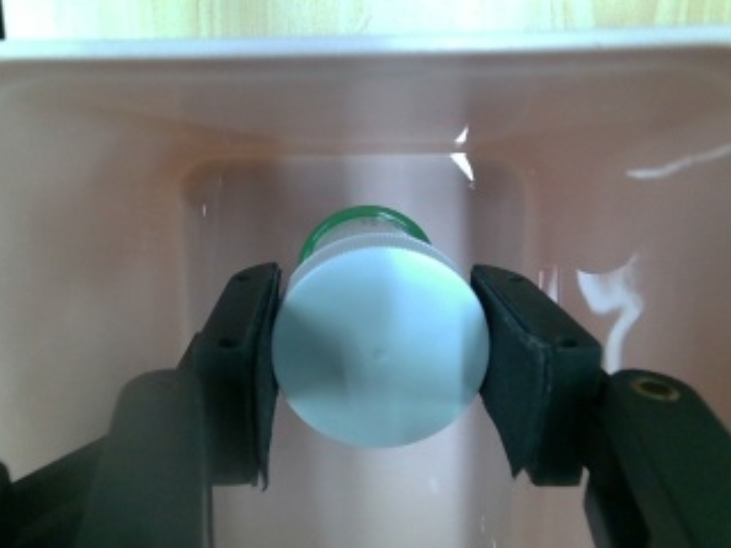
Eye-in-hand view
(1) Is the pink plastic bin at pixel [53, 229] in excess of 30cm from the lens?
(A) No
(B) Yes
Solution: (A) No
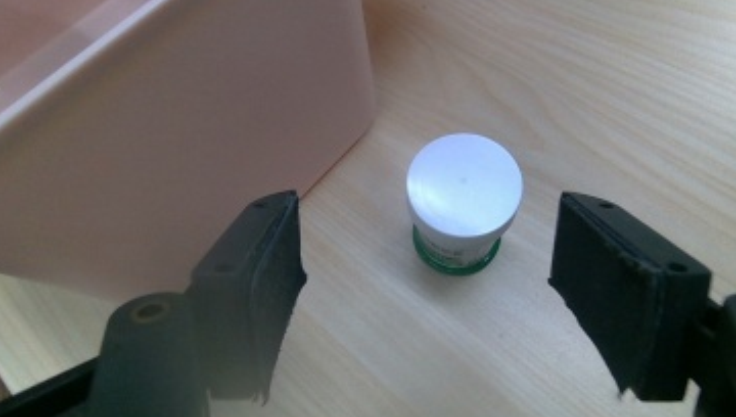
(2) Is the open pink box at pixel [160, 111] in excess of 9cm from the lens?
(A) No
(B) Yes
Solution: (B) Yes
